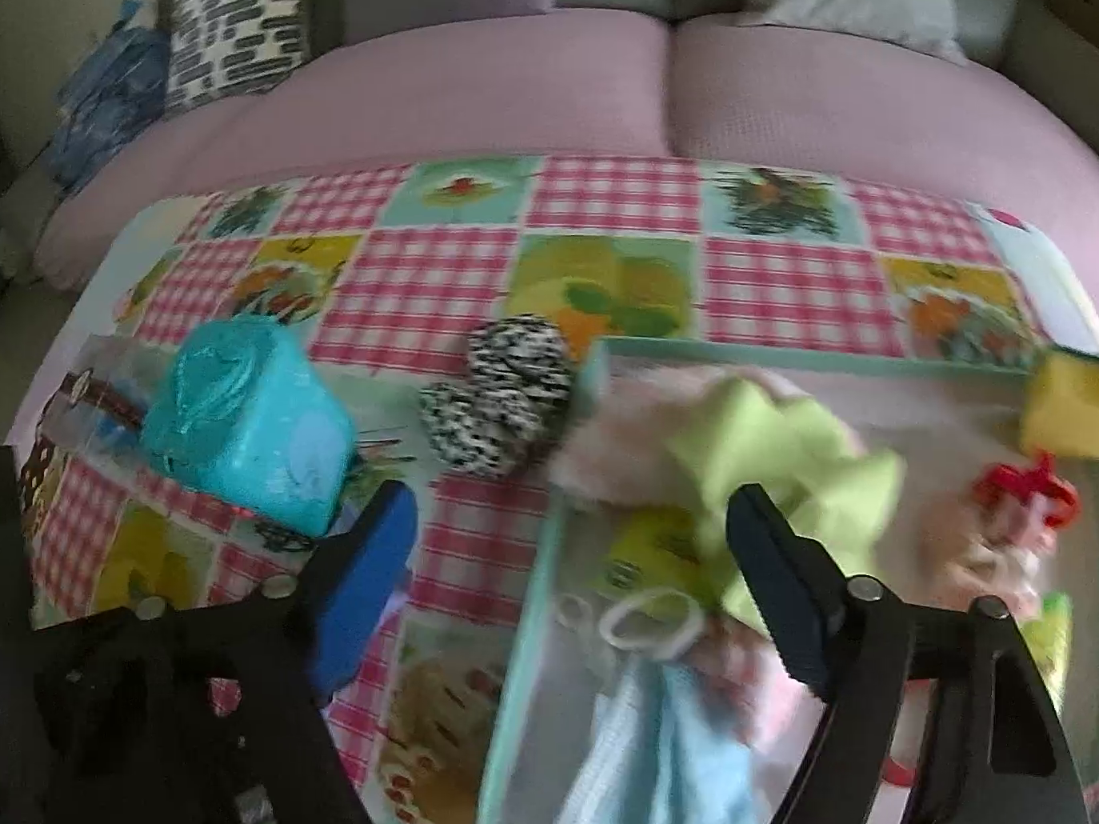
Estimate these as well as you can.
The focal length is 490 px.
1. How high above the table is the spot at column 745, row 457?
It's 7.3 centimeters up.
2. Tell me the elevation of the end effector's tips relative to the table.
I'd estimate 9.0 centimeters.
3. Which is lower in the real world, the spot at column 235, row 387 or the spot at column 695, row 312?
The spot at column 695, row 312 is lower.
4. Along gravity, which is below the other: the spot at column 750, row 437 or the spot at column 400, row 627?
The spot at column 400, row 627 is lower.
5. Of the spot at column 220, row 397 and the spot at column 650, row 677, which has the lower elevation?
The spot at column 650, row 677 is lower.
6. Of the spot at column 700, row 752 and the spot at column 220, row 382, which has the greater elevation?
It's the spot at column 220, row 382.
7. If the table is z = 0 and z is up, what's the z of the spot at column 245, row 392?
It's 8.6 centimeters up.
